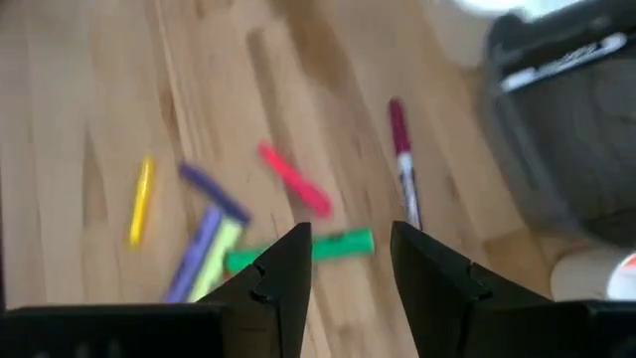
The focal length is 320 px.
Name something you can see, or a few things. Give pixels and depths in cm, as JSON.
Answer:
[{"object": "red pen", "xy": [401, 163], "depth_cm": 25.2}, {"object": "dark marker", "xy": [556, 65], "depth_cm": 23.6}]

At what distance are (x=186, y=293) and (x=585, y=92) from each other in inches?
13.74

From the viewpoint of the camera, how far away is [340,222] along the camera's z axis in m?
0.26

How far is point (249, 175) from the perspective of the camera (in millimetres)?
289

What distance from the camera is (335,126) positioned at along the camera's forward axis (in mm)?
279

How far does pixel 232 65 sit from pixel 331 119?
0.12 metres

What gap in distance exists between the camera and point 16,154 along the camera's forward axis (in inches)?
14.16

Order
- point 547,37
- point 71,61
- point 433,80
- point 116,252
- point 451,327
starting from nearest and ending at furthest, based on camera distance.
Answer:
point 451,327 → point 547,37 → point 433,80 → point 116,252 → point 71,61

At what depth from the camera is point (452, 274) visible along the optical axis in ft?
0.22

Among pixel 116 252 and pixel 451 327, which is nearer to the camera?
pixel 451 327

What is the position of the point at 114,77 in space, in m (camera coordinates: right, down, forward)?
(-0.228, -0.111, 0.347)

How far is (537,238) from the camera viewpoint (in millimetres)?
228

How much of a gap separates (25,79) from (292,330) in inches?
19.19

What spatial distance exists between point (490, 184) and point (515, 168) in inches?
0.82

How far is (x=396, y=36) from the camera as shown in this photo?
28.1cm

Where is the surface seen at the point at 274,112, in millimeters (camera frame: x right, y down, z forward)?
(-45, -61, 295)

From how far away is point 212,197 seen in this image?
0.953 feet

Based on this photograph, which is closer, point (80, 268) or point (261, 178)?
point (261, 178)
